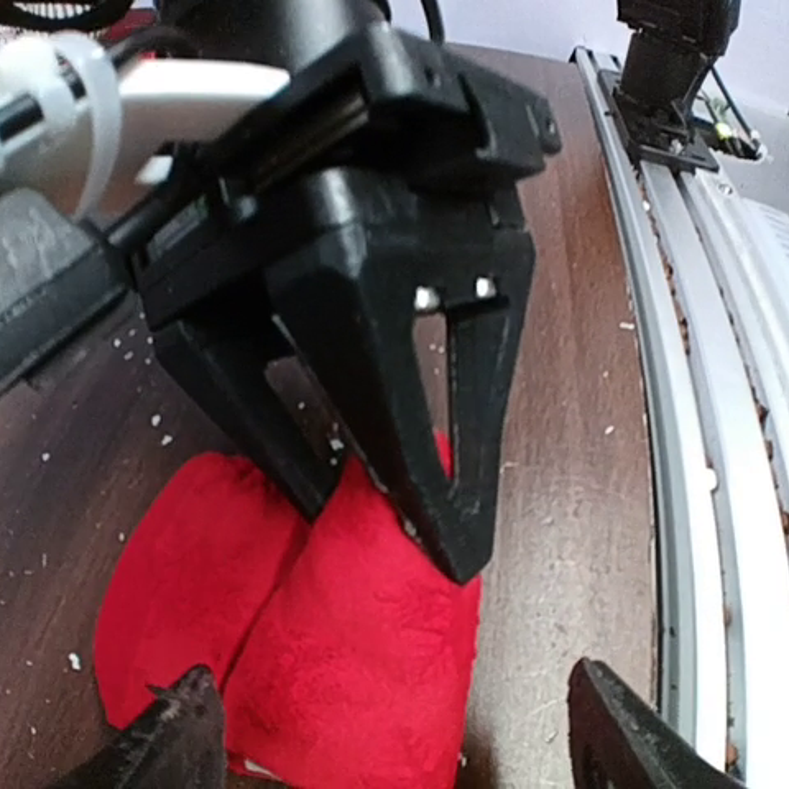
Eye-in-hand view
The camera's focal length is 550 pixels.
What left/right and up/down correction puts the small red sock at (347, 689) dead ahead of the jaws? Give it in millimeters. Roughly is fine. Answer in JSON. Use signs: + is right and up.
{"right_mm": -9, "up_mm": 1}

